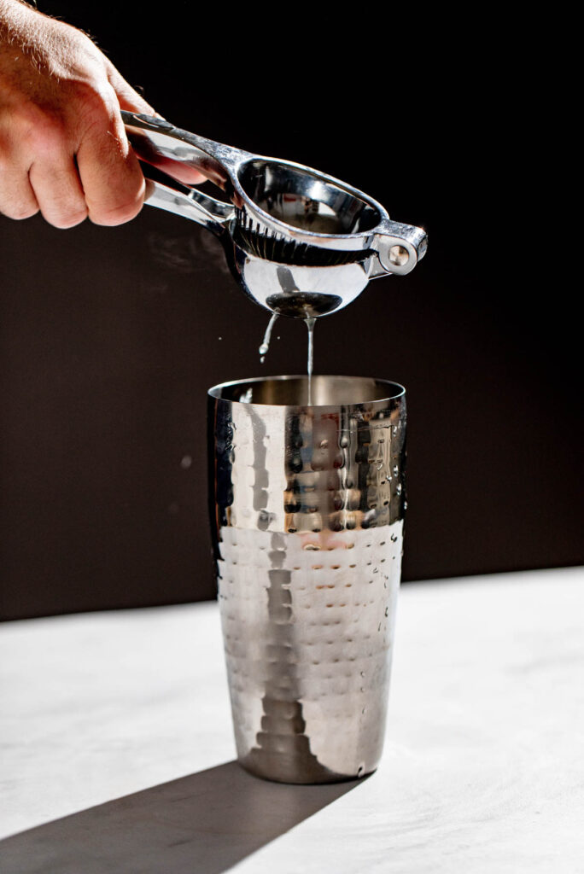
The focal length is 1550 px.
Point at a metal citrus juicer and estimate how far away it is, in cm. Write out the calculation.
Position in the image: (277, 221)
Edges: (126, 132), (402, 274)
Size in pixels = √((402 − 126)² + (274 − 132)²) = 310 px
Physical size ≈ 13.5 cm
Distance from the camera = focal length × physical size ÷ size in pixels = 1550 × 13.5 ÷ 310 = 67.5 cm
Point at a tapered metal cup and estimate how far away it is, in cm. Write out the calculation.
Position in the image: (306, 568)
Edges: (306, 379), (311, 781)
Size in pixels = √((311 − 306)² + (781 − 379)²) = 402 px
Physical size ≈ 17.5 cm
Distance from the camera = focal length × physical size ÷ size in pixels = 1550 × 17.5 ÷ 402 = 67.5 cm
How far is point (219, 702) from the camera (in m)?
0.770
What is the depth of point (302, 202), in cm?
68.7
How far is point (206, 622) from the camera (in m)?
0.893
